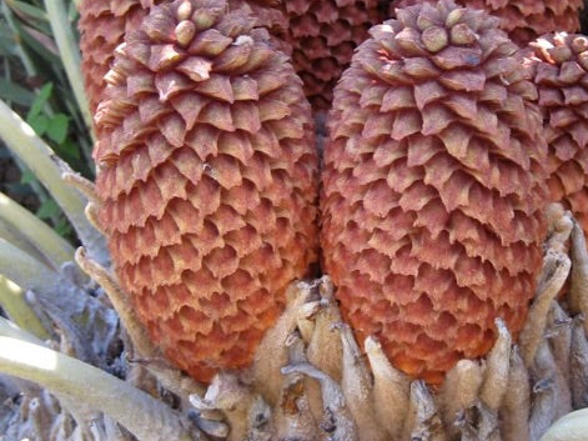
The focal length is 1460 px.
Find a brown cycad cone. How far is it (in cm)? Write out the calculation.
Location: (207, 180)
Edge pixels: (196, 0), (215, 371)
Span in pixels = √((215 - 196)² + (371 - 0)²) = 371 px
Physical span ≈ 27.0 cm
Distance from the camera = focal length · physical span / span in pixels = 1460 · 27.0 / 371 = 106.3 cm
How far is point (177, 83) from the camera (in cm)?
104.0
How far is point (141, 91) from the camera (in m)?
1.05
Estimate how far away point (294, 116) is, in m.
1.09
